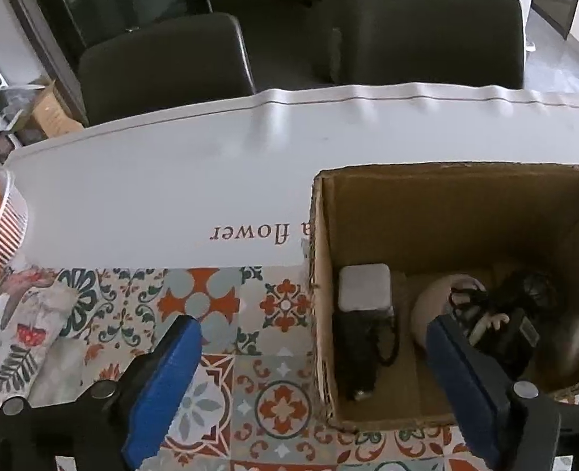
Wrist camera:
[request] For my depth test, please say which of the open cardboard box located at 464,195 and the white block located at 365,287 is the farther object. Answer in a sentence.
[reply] Given the open cardboard box located at 464,195 and the white block located at 365,287, the farther one from the lens is the white block.
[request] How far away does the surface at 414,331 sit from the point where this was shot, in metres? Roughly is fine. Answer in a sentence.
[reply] The distance from the camera to the surface at 414,331 is 0.28 m.
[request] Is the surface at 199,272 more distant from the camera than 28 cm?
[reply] yes
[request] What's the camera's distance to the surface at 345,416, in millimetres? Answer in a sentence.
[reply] The distance between the lens and the surface at 345,416 is 263 mm.
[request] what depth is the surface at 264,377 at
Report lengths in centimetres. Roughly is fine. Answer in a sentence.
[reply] The surface at 264,377 lies at roughly 30 cm from the camera.
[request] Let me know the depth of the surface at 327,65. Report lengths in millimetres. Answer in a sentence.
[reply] Looking through the camera, the surface at 327,65 is about 1571 mm away.
